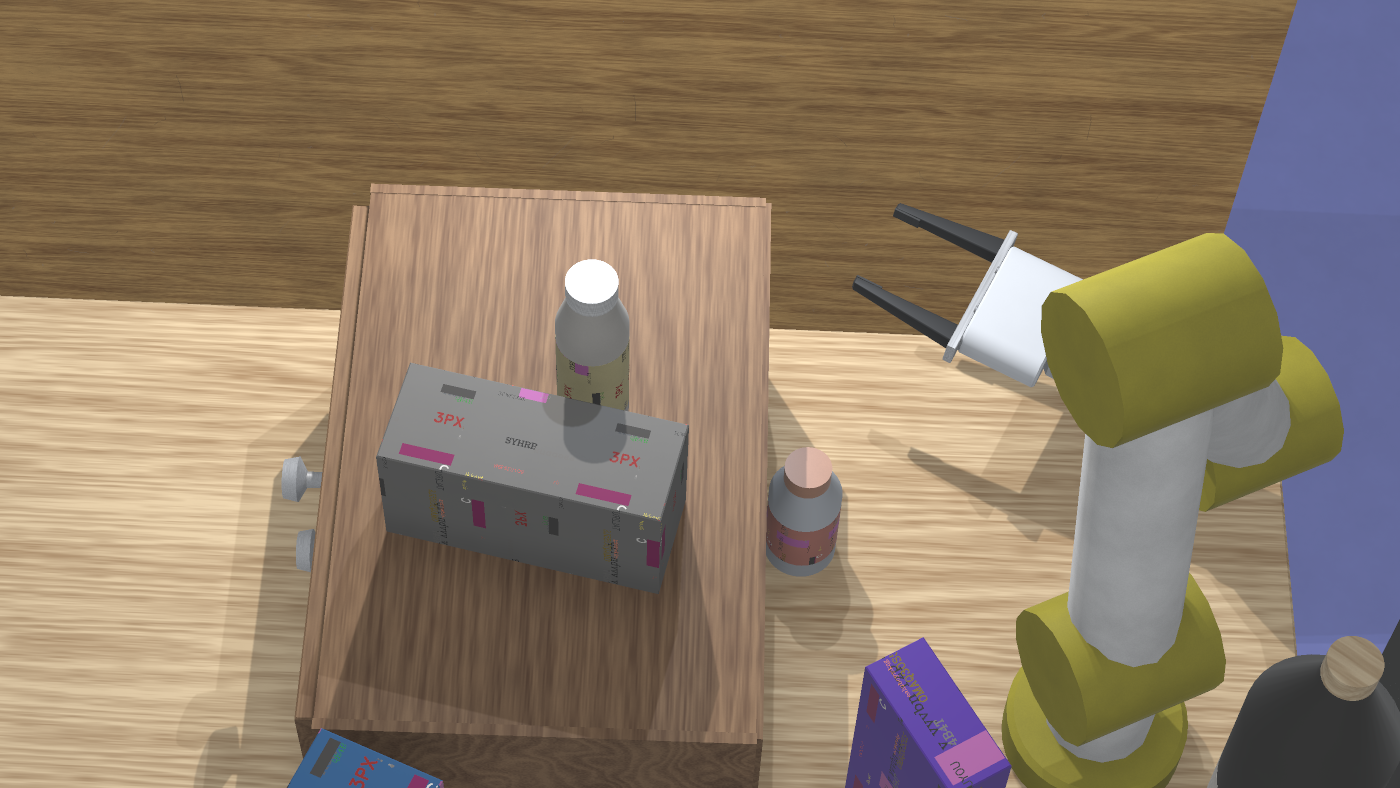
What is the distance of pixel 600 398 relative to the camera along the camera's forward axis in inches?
64.22

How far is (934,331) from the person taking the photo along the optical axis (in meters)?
1.799

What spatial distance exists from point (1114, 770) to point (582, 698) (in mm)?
359

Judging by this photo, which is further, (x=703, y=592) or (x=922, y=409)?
(x=922, y=409)

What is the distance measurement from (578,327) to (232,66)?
58.0cm

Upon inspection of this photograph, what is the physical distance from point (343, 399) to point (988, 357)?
0.413 m

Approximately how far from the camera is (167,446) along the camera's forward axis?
1874 millimetres

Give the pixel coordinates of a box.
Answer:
(533,477)

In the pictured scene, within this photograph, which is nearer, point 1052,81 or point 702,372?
point 702,372

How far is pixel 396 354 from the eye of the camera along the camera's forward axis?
1.697 m

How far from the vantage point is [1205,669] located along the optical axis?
1648 millimetres

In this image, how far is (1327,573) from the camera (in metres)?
2.816

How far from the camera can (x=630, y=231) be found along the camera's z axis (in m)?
1.750

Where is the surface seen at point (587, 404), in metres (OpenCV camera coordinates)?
(-0.063, 0.006, 1.581)

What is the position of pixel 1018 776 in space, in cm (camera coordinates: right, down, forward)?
(19.9, 23.9, 175.6)

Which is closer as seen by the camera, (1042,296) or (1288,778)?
(1288,778)

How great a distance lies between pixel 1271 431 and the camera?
5.564 ft

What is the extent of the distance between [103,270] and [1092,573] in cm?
101.3
